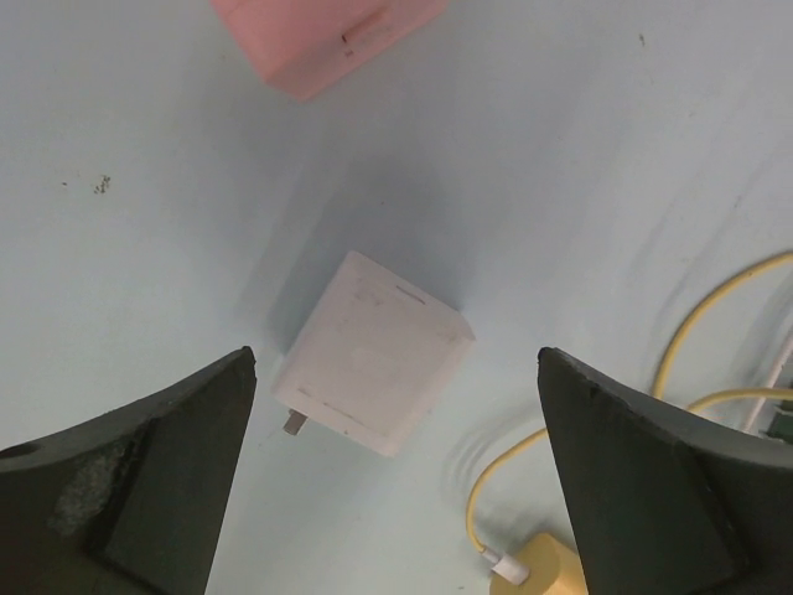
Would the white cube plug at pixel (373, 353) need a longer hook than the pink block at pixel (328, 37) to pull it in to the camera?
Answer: yes
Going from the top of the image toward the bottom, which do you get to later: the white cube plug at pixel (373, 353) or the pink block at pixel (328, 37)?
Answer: the white cube plug
